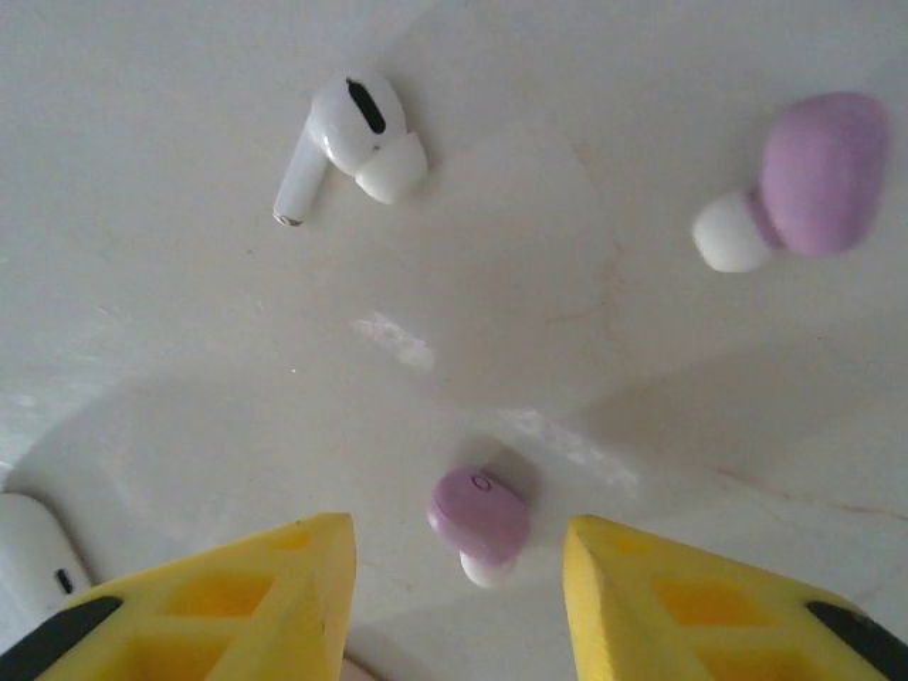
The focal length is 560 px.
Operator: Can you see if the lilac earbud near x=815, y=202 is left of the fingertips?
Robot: Nope
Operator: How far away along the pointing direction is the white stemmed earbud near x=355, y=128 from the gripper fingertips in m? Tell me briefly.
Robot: Approximately 0.024 m.
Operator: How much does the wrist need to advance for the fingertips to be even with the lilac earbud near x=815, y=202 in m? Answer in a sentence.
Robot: It's 0.007 m.
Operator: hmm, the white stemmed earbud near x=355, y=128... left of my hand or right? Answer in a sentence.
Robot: The answer is left.
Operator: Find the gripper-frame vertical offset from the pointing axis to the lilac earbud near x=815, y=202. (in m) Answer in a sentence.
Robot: The lilac earbud near x=815, y=202 is 0.055 m up.
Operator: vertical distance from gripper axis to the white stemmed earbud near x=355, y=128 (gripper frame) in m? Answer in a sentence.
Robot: You need 0.063 m up.
